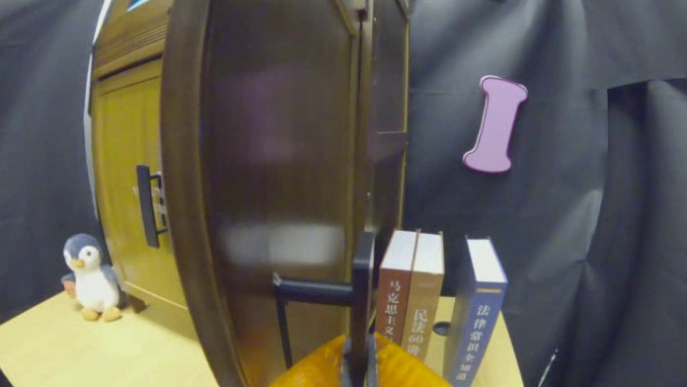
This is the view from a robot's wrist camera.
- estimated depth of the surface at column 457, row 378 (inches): 14.4
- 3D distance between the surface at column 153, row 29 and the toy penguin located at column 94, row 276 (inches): 24.3
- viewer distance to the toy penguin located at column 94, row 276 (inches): 21.6
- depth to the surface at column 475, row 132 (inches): 31.0
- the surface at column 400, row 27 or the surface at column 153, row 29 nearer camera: surface at column 153, row 29
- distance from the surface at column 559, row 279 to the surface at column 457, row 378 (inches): 25.7
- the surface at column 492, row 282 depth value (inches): 12.6
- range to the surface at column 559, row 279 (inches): 30.7
